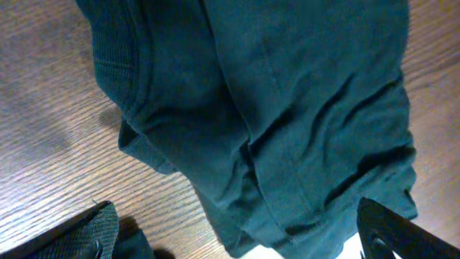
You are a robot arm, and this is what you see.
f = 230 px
Prompt: to reach the teal garment at (253,85) do the jaws go right?
Response: yep

Prompt: What is the remaining forward travel for the fingers to reach the teal garment at (253,85)?
Response: ~4.2 centimeters

Prompt: Compute the up-down displacement of the teal garment at (253,85) from the gripper's pointing axis in the gripper's frame.
Response: 4.3 centimeters up

